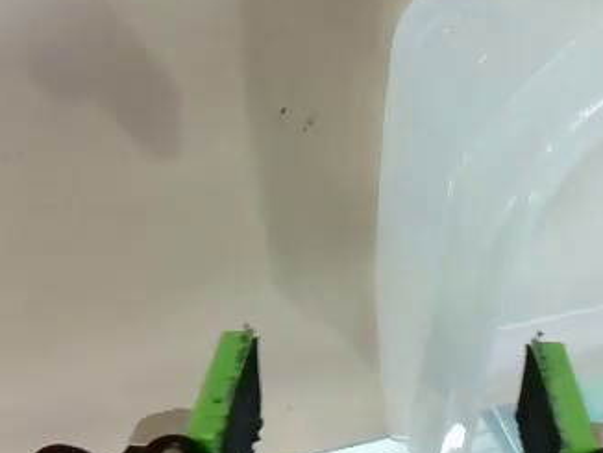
**Question:** camera to the spot at pixel (204, 372) distance pls
A. 230 millimeters
B. 441 millimeters
C. 120 millimeters
**Answer:** A. 230 millimeters

**Question:** depth check: the spot at pixel (374, 387) vs the spot at pixel (110, 191), which is farther
A. the spot at pixel (110, 191)
B. the spot at pixel (374, 387)
**Answer:** B. the spot at pixel (374, 387)

**Question:** Which of these is closer to the viewer: the spot at pixel (185, 71) or the spot at pixel (361, 172)?
A. the spot at pixel (361, 172)
B. the spot at pixel (185, 71)
**Answer:** B. the spot at pixel (185, 71)

**Question:** i need the depth for the spot at pixel (339, 12)
A. 166 millimeters
B. 353 millimeters
**Answer:** A. 166 millimeters

**Question:** Distance of the spot at pixel (478, 54) from the lens?
A. 931 millimeters
B. 534 millimeters
C. 176 millimeters
D. 306 millimeters
**Answer:** C. 176 millimeters

